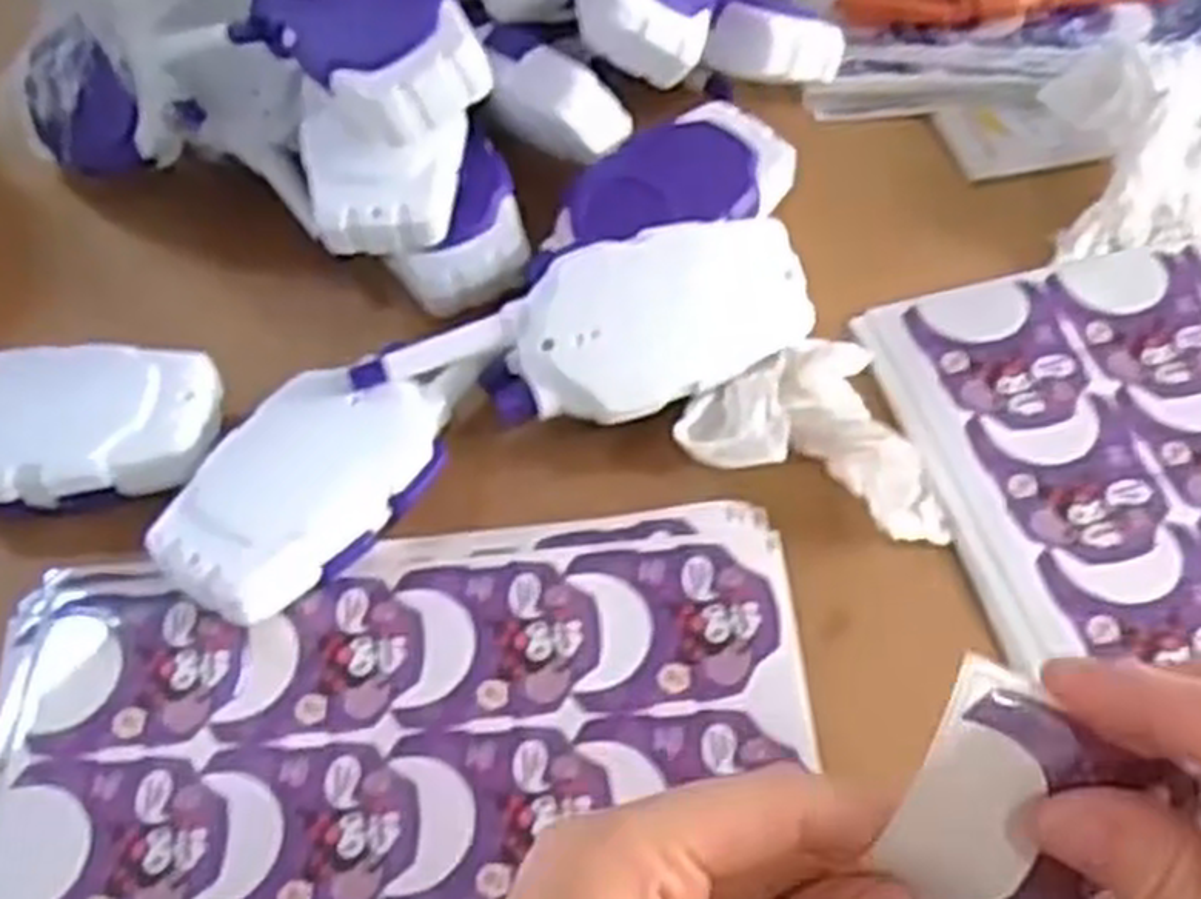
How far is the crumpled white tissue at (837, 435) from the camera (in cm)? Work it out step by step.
Edges: (673, 425), (950, 534)
Real span ≈ 10.9 cm
Span in pixels = √((950 - 673)² + (534 - 425)²) = 298 px
Focal length ≈ 1210 px
Distance from the camera = focal length × real span / span in pixels = 1210 × 10.9 / 298 = 44.3 cm
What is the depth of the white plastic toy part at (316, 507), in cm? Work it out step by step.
Edges: (217, 614), (485, 358)
Real span ≈ 13.4 cm
Span in pixels = √((485 - 217)² + (614 - 358)²) = 371 px
Distance from the camera = focal length × real span / span in pixels = 1210 × 13.4 / 371 = 43.7 cm
